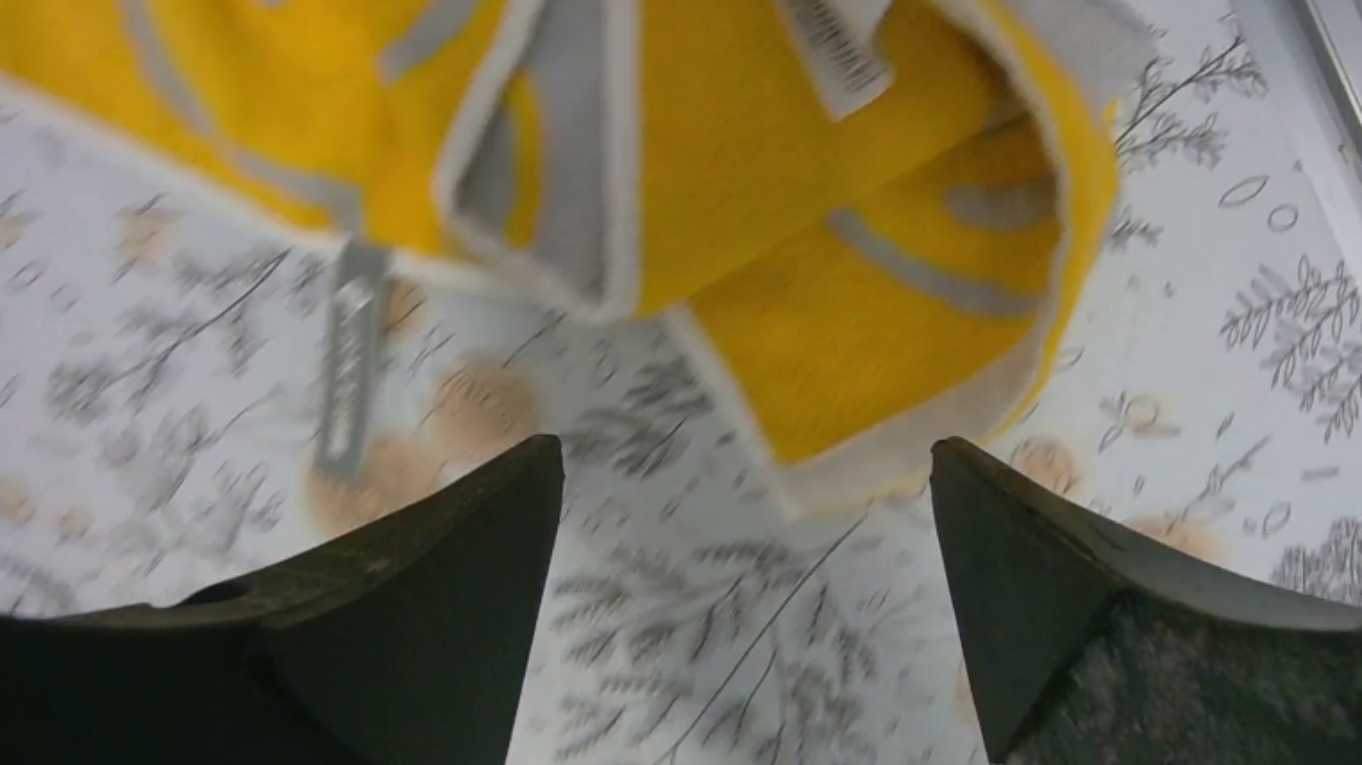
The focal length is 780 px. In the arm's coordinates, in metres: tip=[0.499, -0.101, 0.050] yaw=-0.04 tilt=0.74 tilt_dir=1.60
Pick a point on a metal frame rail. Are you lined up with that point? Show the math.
Metal frame rail: at (1361, 138)
Spot straight below the gripper: (758, 405)
Offset right in the image ≈ 0.140 m
Offset up in the image ≈ 0.065 m
Image right, in the arm's axes = (cos(yaw), sin(yaw)) = (cos(-0.04), sin(-0.04)) = (0.999, -0.040)
Image up, in the arm's axes = (-sin(yaw), cos(yaw)) = (0.040, 0.999)
Move = offset right × image right + offset up × image up = 0.140 × (0.999, -0.040) + 0.065 × (0.040, 0.999) = (0.142, 0.059) m
Goal = tip + move = (0.499, -0.101) + (0.142, 0.059) = (0.641, -0.042) m
Distance to move = √(0.142² + 0.059²) = 0.154 m
Lined up (within 0.02 m)? 0.154 ≥ 0.02, so no
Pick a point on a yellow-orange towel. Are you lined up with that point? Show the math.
Yellow-orange towel: at (789, 192)
Spot straight below the gripper: (758, 405)
Offset right in the image ≈ 0.008 m
Offset up in the image ≈ 0.051 m
Image right, in the arm's axes = (cos(yaw), sin(yaw)) = (cos(-0.04), sin(-0.04)) = (0.999, -0.040)
Image up, in the arm's axes = (-sin(yaw), cos(yaw)) = (0.040, 0.999)
Move = offset right × image right + offset up × image up = 0.008 × (0.999, -0.040) + 0.051 × (0.040, 0.999) = (0.010, 0.051) m
Goal = tip + move = (0.499, -0.101) + (0.010, 0.051) = (0.509, -0.050) m
Distance to move = √(0.010² + 0.051²) = 0.052 m
Lined up (within 0.02 m)? 0.052 ≥ 0.02, so no
